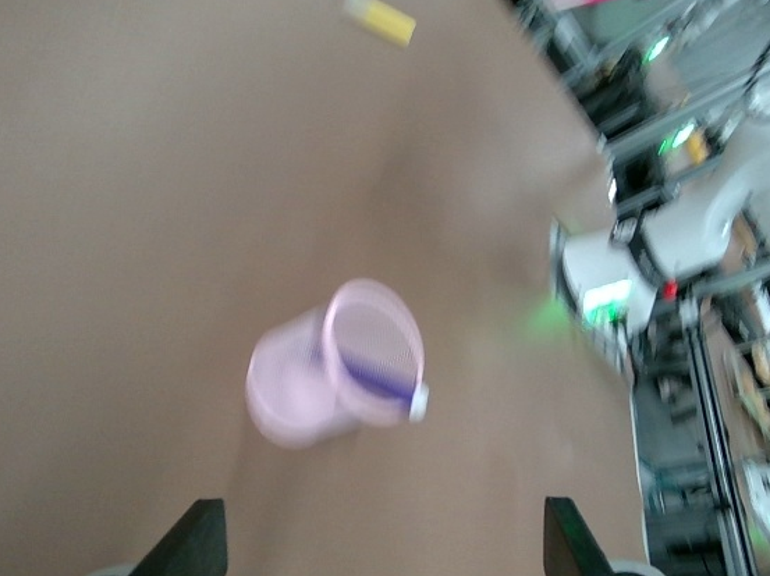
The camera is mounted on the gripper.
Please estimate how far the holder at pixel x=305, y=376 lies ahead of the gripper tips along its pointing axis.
19.9 centimetres
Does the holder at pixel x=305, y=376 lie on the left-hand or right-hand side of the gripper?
Left
